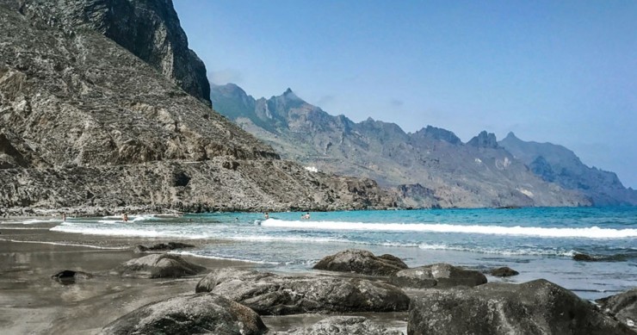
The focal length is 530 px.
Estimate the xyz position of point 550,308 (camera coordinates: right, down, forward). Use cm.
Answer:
(301, 183, 686)

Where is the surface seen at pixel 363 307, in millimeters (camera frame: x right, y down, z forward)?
(857, 2662, 10039)

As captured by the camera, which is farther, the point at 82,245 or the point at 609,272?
the point at 82,245

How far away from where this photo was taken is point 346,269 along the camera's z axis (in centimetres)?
1570

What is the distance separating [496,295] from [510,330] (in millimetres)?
518

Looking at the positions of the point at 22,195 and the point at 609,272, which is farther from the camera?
the point at 22,195

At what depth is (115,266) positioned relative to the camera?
16.8 m

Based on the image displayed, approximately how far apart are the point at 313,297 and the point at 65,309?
4520 mm

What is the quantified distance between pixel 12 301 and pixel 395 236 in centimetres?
2646

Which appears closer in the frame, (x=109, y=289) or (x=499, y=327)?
(x=499, y=327)

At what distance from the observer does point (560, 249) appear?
906 inches

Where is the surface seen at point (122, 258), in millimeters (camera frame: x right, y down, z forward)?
(-7268, 3387, 19641)

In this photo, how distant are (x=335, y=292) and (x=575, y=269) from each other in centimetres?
1024

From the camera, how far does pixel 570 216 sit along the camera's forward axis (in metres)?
70.9

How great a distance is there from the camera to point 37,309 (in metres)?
9.59

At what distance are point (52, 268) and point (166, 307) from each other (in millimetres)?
11171

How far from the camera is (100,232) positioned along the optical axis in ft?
126

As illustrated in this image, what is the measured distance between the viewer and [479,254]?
71.5 feet

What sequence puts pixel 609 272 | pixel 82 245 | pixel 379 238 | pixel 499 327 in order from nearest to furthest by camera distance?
pixel 499 327 < pixel 609 272 < pixel 82 245 < pixel 379 238

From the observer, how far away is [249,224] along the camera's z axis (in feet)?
182

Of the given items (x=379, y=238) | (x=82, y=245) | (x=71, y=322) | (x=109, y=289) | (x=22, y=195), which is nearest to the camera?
(x=71, y=322)

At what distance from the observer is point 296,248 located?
80.8ft

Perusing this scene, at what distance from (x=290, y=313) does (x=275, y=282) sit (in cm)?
82
